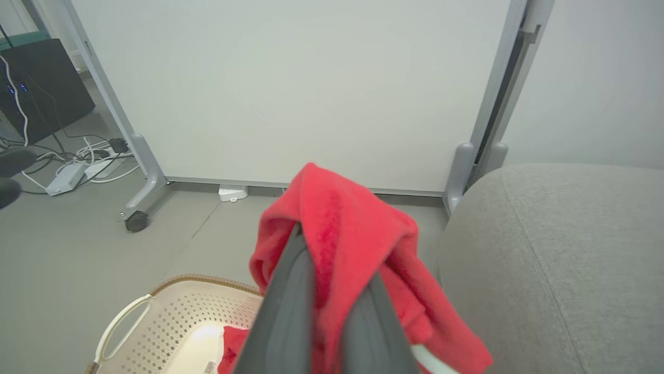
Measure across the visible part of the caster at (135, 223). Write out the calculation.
True size ~ 7.1 cm
Opposite edges: (128, 230), (147, 214)
Size in the image = sqrt((147 - 128)**2 + (230 - 214)**2) = 25 px
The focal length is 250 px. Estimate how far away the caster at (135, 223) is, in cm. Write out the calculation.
Depth = focal length * true size / size in the image = 250 * 7.1 / 25 = 71.0 cm
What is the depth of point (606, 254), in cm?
23.0
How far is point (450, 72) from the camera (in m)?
0.54
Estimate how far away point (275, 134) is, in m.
0.70
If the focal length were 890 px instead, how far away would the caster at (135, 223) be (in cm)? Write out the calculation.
Depth = focal length * true size / size in the image = 890 * 7.1 / 25 = 252.8 cm
